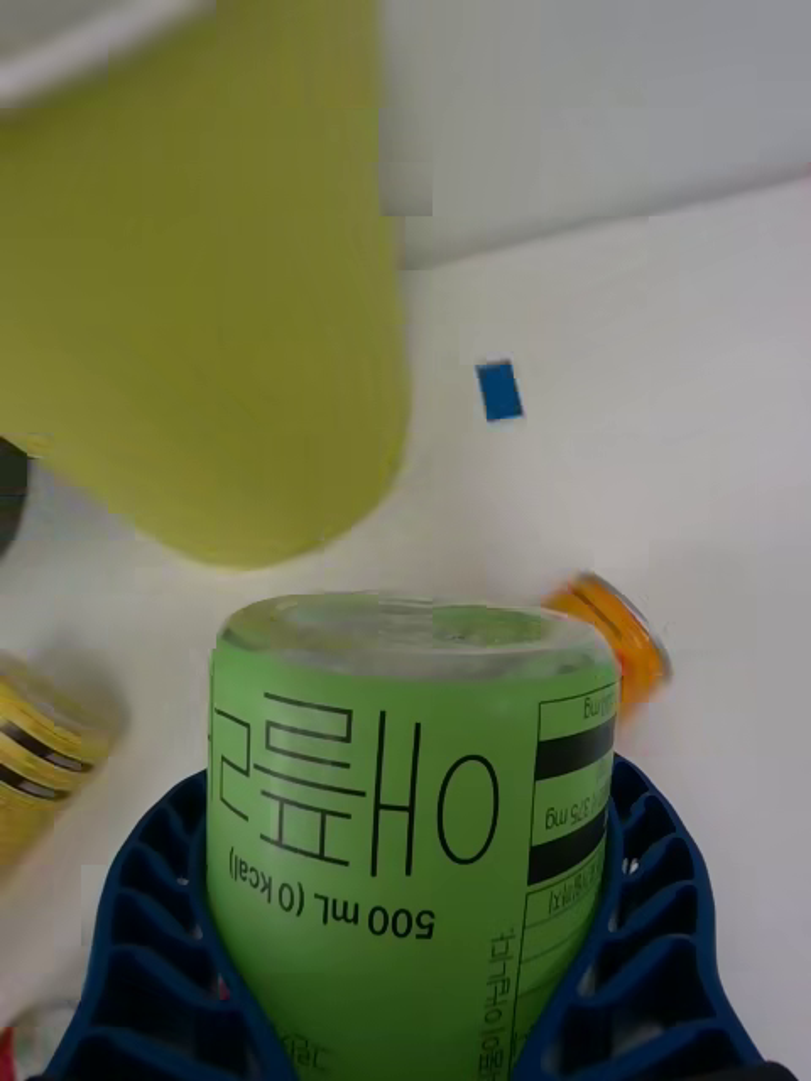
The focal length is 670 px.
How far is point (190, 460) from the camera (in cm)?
22.1
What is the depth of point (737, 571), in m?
0.286
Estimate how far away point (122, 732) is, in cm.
29.5
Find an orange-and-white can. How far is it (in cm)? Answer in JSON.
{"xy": [642, 662], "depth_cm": 22.9}
